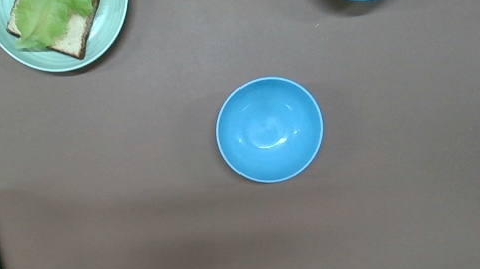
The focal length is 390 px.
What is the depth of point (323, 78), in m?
0.529
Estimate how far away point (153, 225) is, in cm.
57.8
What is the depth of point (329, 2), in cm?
50.9
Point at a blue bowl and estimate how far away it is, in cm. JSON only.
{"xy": [270, 121], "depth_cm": 53.1}
